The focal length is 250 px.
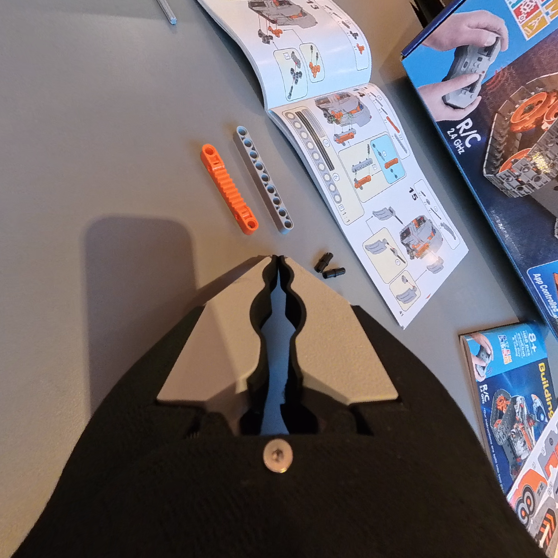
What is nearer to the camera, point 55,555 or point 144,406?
point 55,555

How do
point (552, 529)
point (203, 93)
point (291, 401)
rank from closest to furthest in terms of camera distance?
point (291, 401), point (203, 93), point (552, 529)

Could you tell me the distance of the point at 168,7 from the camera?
0.517 ft

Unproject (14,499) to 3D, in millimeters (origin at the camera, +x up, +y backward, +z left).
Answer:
(-80, -91, 96)

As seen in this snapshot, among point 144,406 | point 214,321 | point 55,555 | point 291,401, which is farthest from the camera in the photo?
point 291,401

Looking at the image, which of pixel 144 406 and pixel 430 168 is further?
pixel 430 168

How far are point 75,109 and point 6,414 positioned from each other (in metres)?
0.140

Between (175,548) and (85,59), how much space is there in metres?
0.205

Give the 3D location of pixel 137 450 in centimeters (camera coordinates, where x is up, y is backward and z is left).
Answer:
(-3.7, -5.5, 3.1)

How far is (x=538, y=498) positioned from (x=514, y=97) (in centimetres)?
32.3

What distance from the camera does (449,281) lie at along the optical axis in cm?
22.1

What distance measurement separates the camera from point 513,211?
8.54 inches

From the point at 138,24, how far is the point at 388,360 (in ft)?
0.737

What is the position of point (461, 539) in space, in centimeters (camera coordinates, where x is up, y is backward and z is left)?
(-4.2, -3.9, -2.9)

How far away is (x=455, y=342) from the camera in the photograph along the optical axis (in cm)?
20.7

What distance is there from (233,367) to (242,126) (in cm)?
15.8

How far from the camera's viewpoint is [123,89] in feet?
0.460

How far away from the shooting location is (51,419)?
0.100 metres

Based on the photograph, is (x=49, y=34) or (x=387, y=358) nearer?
(x=387, y=358)

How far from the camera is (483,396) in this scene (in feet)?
0.659

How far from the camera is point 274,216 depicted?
15.9 cm

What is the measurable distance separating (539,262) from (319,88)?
240 millimetres

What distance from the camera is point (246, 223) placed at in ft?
0.475
